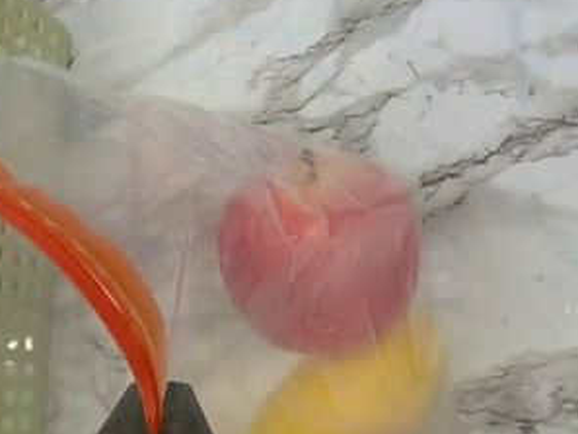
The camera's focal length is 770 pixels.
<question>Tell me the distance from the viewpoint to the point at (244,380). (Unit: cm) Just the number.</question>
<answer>37.4</answer>
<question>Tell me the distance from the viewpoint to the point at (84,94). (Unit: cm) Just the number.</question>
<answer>44.5</answer>
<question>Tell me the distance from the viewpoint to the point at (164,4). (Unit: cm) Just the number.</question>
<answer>45.3</answer>
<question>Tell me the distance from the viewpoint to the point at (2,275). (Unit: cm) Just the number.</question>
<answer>38.2</answer>
